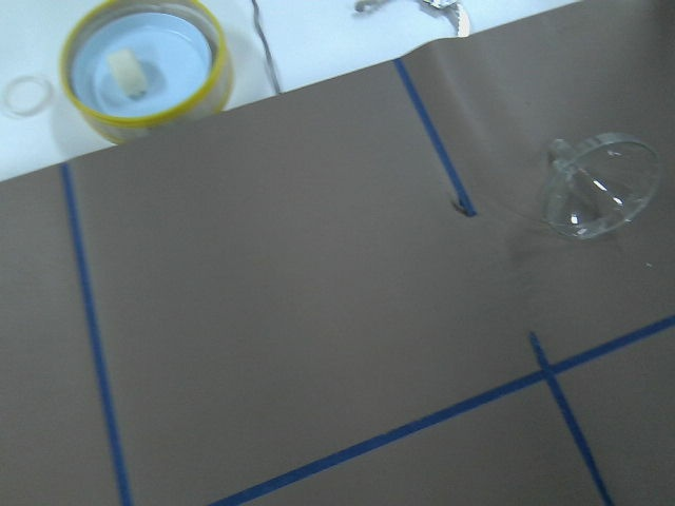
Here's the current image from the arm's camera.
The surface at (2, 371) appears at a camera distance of 18.4 in.
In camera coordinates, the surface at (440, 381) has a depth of 18.3 in.
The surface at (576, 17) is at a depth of 23.8 in.
